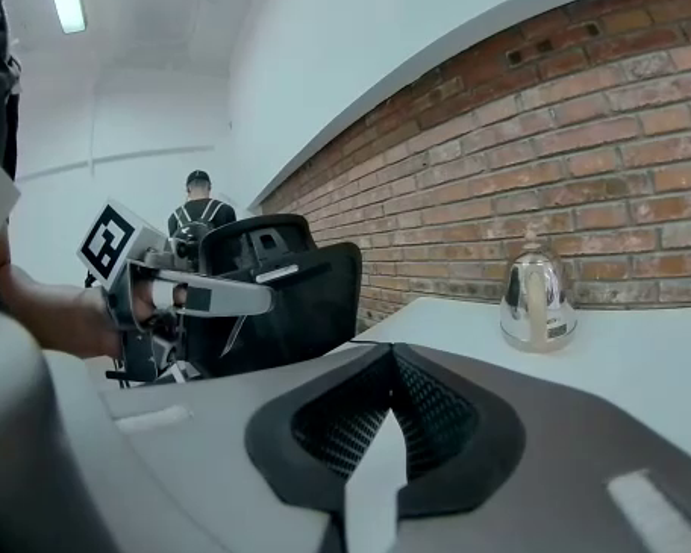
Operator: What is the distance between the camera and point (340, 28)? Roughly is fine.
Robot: Looks like 0.53 m.
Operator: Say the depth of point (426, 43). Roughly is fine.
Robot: Somewhere near 0.34 m.
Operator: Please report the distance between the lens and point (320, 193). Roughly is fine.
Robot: I'd estimate 1.19 m.
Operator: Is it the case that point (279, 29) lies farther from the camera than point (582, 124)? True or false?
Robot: True
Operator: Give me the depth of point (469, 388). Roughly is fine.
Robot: 0.06 m, roughly.
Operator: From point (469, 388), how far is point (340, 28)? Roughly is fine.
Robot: 1.01 m or so.
